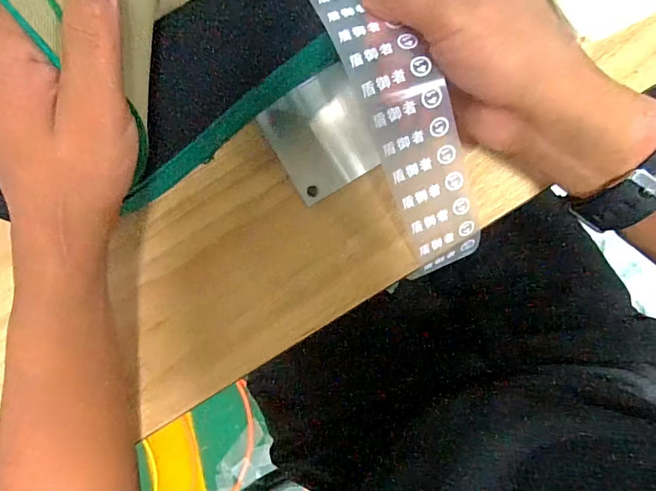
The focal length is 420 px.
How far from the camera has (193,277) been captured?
0.925 ft

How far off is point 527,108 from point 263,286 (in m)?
0.18

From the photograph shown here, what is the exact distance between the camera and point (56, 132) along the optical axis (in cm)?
17.4

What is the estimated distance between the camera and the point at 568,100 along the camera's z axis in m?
0.18

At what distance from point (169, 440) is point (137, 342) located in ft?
3.02

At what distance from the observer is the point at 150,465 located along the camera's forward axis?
102.5 centimetres

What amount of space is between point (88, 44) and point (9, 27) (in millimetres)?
28

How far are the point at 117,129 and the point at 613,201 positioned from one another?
0.769 feet

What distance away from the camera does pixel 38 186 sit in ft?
0.59

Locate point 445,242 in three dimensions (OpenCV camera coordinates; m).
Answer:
(0.071, -0.002, 0.255)

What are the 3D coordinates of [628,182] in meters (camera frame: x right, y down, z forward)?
(0.139, -0.029, 0.196)

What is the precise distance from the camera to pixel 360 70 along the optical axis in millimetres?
214

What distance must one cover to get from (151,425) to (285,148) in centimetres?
19.7

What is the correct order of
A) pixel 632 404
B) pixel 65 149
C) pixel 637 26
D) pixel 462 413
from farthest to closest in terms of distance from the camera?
pixel 462 413
pixel 632 404
pixel 637 26
pixel 65 149

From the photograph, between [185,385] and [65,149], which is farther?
[185,385]

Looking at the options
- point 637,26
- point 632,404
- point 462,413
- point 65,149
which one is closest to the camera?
point 65,149

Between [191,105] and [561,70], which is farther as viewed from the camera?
[191,105]

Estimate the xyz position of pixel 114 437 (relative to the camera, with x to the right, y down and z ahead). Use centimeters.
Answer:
(-12.1, 10.9, 24.0)

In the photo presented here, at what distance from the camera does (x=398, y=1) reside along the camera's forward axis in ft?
0.68

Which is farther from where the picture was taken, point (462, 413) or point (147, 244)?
point (462, 413)

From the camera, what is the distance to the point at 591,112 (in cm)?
18.3

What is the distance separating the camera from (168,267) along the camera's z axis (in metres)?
0.28

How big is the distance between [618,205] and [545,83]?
0.07 metres
